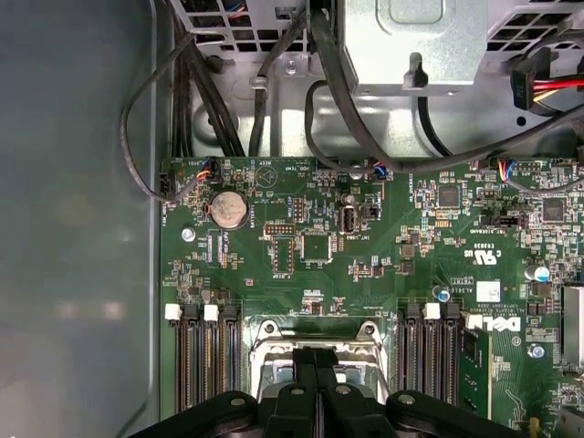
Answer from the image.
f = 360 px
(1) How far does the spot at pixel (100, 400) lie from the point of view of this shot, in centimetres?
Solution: 14.9 centimetres.
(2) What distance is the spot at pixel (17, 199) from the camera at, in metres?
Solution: 0.106 metres.
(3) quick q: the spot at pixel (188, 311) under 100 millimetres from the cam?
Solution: No.
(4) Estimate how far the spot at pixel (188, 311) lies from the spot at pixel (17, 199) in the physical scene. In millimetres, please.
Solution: 101 millimetres.
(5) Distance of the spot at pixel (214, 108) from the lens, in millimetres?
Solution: 213 millimetres.
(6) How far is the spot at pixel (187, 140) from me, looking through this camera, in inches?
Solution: 8.6 inches.
